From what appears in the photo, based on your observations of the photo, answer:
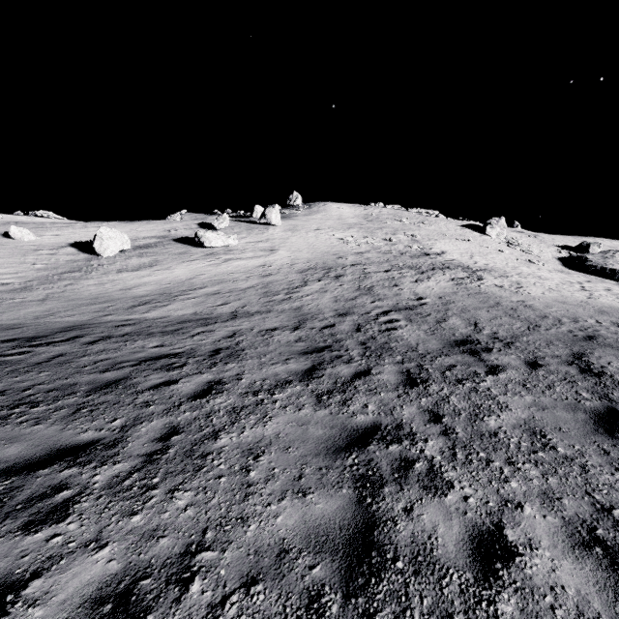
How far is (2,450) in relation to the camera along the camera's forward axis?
419 cm

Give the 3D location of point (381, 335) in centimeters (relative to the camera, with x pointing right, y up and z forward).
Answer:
(229, -82, 984)

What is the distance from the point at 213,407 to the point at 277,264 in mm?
17983

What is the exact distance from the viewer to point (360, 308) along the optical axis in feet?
43.5

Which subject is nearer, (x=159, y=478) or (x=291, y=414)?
(x=159, y=478)

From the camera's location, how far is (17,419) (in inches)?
196

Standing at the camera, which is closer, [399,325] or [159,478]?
[159,478]

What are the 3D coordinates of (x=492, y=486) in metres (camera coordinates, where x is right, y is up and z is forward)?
(2.09, -2.03, 3.54)

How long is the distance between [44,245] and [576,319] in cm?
3592

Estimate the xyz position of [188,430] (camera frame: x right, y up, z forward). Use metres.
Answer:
(-1.82, -1.82, 4.64)

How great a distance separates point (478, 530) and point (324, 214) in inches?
2090

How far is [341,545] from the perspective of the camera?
282cm

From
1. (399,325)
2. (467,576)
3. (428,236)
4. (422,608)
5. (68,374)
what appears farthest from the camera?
(428,236)

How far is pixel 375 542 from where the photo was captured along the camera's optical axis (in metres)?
2.85

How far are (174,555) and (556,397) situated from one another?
21.2 feet

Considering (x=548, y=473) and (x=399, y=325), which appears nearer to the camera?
(x=548, y=473)

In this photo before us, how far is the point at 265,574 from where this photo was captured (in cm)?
255

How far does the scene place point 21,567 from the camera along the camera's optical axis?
2.62 metres

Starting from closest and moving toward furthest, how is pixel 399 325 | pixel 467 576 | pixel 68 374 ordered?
pixel 467 576 → pixel 68 374 → pixel 399 325

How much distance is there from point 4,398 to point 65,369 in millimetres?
1486

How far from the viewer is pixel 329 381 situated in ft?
21.1

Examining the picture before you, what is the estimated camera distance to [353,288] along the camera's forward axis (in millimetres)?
16344

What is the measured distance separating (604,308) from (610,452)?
1330 centimetres
